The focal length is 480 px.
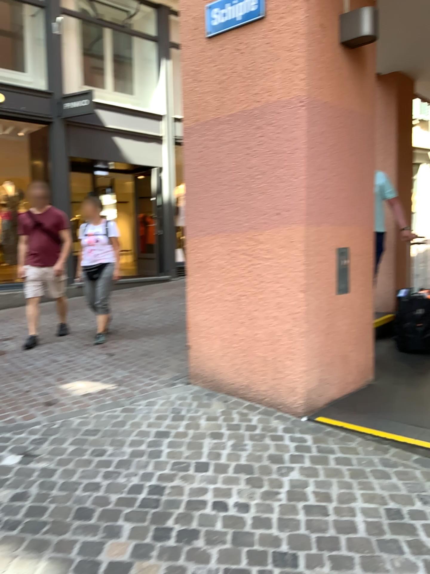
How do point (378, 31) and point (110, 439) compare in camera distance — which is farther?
point (378, 31)

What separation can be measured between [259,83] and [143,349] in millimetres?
2605

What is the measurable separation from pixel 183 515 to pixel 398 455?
3.83 feet

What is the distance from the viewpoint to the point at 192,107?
10.6 ft

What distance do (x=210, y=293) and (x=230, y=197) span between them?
668 mm

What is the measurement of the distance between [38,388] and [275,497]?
7.15 feet

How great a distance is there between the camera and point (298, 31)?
2771mm

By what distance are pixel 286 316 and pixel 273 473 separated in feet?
3.14

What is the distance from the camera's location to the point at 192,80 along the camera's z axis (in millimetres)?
3217

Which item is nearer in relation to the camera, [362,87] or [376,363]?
[362,87]

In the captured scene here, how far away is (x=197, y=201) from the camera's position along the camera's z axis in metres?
3.29

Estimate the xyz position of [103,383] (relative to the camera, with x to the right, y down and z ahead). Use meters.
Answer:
(-0.85, 0.74, 3.63)

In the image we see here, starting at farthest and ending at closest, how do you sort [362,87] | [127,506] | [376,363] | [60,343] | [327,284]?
1. [60,343]
2. [376,363]
3. [362,87]
4. [327,284]
5. [127,506]

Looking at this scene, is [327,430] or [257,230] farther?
[257,230]

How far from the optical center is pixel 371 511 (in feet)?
6.67

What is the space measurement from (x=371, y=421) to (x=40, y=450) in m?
1.87

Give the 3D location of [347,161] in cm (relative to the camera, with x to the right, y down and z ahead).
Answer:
(87, -82, 319)

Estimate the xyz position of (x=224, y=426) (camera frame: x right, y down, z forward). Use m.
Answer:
(0.05, 0.82, 2.82)

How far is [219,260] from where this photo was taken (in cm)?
323

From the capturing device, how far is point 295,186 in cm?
284

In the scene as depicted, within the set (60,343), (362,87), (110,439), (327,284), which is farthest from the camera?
(60,343)

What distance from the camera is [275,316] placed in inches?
117

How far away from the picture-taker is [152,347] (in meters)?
4.57
